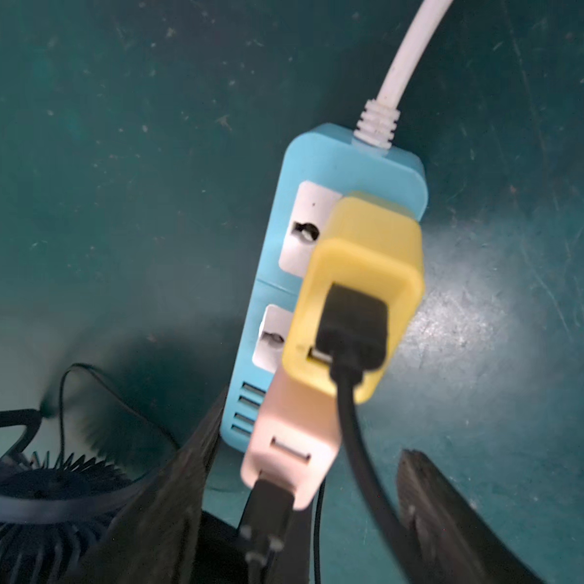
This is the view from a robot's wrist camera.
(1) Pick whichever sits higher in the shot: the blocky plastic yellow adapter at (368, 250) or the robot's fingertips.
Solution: the blocky plastic yellow adapter at (368, 250)
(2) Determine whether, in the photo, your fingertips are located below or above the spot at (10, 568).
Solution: above
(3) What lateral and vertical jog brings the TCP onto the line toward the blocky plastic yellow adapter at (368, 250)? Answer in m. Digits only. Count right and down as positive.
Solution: (+0.02, -0.06)
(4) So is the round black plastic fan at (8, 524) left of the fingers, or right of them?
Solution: left
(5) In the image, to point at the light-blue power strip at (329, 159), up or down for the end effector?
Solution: up
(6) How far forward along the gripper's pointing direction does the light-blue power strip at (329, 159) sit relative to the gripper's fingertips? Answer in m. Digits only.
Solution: 0.04
